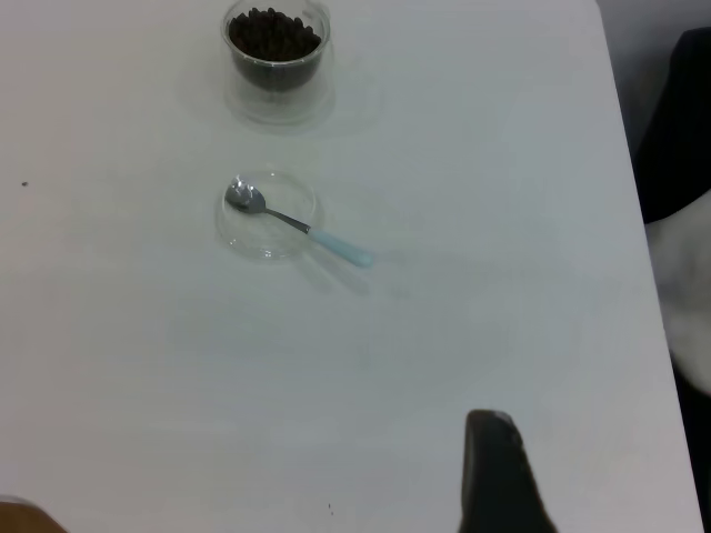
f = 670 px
[request] How far away does pixel (56, 161) sit from the point where this was shot?
(A) 14.0 inches
(B) 21.7 inches
[reply] (B) 21.7 inches
[request] Which one is more distant from the lens: pixel (199, 514) or pixel (317, 248)?
(A) pixel (317, 248)
(B) pixel (199, 514)
[reply] (A) pixel (317, 248)
[request] What's the depth to pixel (421, 355)?
(A) 9.3 inches
(B) 19.5 inches
(C) 40.9 inches
[reply] (B) 19.5 inches
[request] Range to pixel (547, 421)?
(A) 18.8 inches
(B) 8.5 inches
(C) 90.9 inches
(D) 41.3 inches
[reply] (A) 18.8 inches
[request] Give the depth of pixel (196, 366) relative to the camera.
(A) 18.7 inches
(B) 9.3 inches
[reply] (A) 18.7 inches
[request] what depth is pixel (36, 432) at
(A) 17.4 inches
(B) 10.3 inches
(C) 29.5 inches
(D) 6.1 inches
[reply] (A) 17.4 inches
[request] Straight-line distance, pixel (196, 366) to pixel (199, 514)?
(A) 2.6 inches
(B) 3.9 inches
[reply] (B) 3.9 inches
